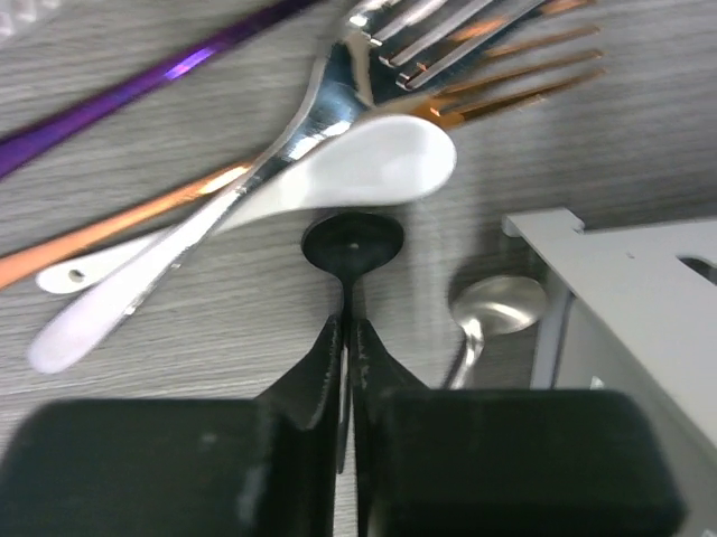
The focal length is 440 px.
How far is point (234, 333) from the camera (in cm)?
15.0
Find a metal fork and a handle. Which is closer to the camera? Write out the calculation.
Metal fork: pixel (379, 60), depth ≈ 10.9 cm
Handle: pixel (81, 327), depth ≈ 13.8 cm
Compare the depths: 10.9 < 13.8
Answer: metal fork
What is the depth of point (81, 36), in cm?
10.4
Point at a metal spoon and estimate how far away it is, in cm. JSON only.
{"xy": [501, 304], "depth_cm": 13.9}
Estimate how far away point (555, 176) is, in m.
0.130
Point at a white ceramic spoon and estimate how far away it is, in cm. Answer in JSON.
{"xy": [392, 159], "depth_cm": 11.3}
